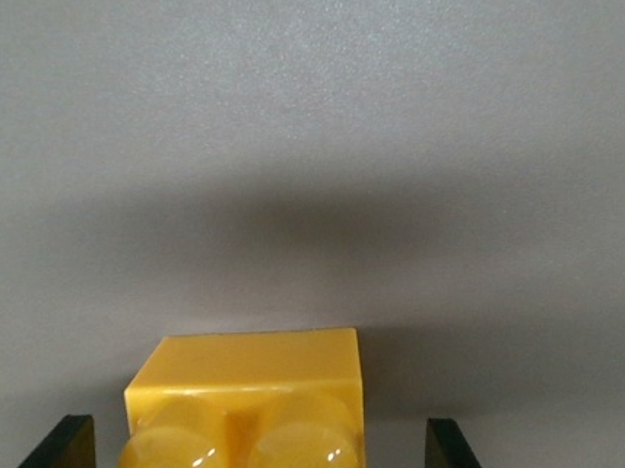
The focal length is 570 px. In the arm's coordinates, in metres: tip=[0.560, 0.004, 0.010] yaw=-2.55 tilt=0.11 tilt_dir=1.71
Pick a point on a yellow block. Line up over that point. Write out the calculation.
Yellow block: pixel (248, 430)
Spot straight below the gripper: (262, 431)
Error right in the picture ≈ -0.001 m
Error up in the picture ≈ 0.011 m
Picture right, in the arm's axes = (cos(yaw), sin(yaw)) = (cos(-2.55), sin(-2.55)) = (-0.830, -0.558)
Picture up, in the arm's axes = (-sin(yaw), cos(yaw)) = (0.558, -0.830)
Move = error right × picture right + error up × picture up = -0.001 × (-0.830, -0.558) + 0.011 × (0.558, -0.830) = (0.007, -0.009) m
New position = tip + move = (0.560, 0.004) + (0.007, -0.009) = (0.567, -0.005) m
Length of the move = √(0.007² + (-0.009)²) = 0.011 m
Already lined up (within 0.02 m)? 0.011 < 0.02, so yes
